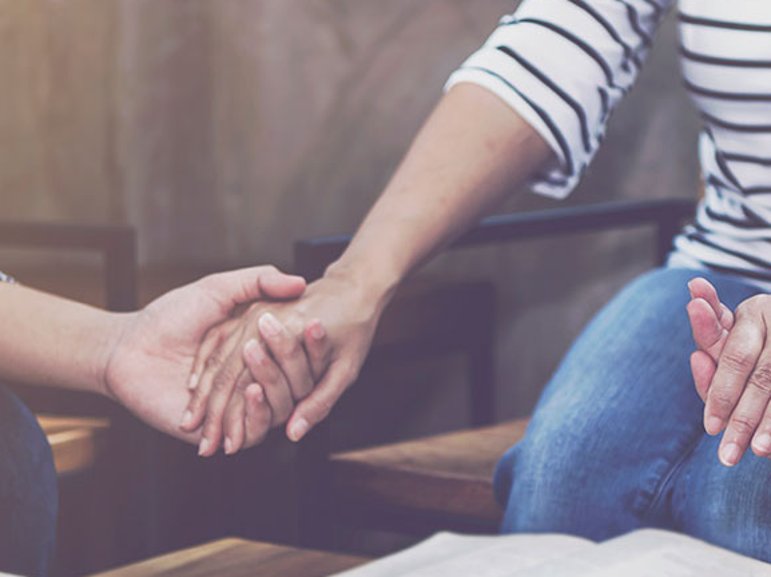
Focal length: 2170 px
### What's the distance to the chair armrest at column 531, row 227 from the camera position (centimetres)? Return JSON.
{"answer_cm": 189}

